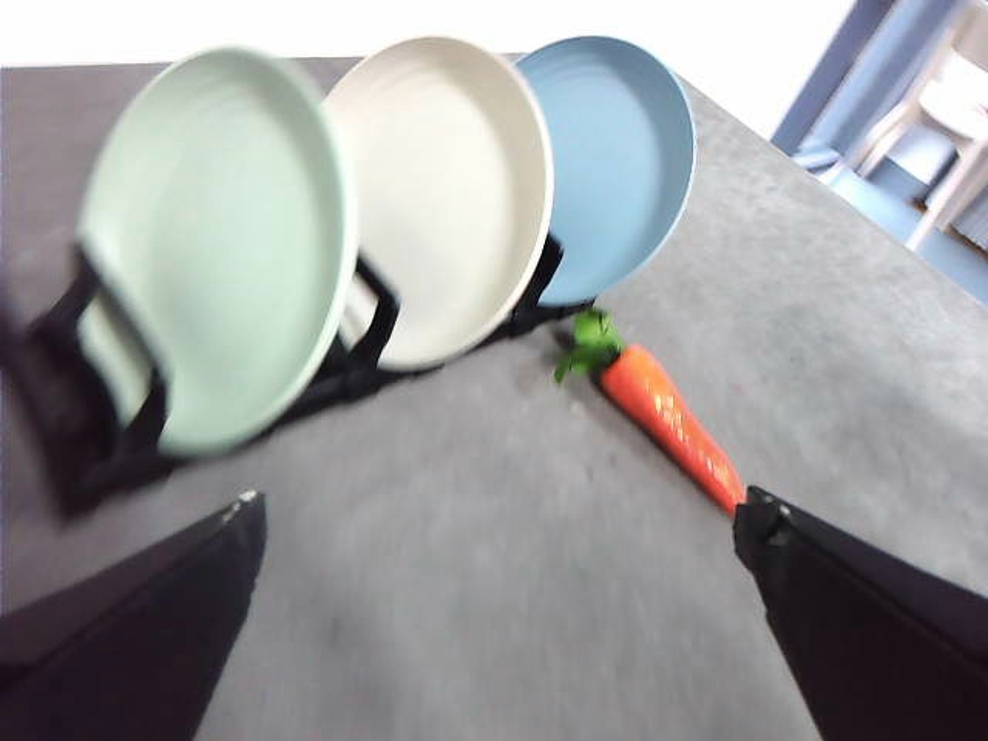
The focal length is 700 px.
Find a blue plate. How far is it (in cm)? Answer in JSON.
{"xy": [618, 153], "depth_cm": 52.7}
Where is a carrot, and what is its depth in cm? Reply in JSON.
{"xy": [669, 422], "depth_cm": 48.8}
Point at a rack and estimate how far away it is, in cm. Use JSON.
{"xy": [91, 450], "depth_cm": 35.2}
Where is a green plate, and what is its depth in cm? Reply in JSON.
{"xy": [216, 247], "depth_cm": 38.3}
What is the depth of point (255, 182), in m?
0.37
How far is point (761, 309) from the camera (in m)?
0.67
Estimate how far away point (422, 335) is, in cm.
43.5
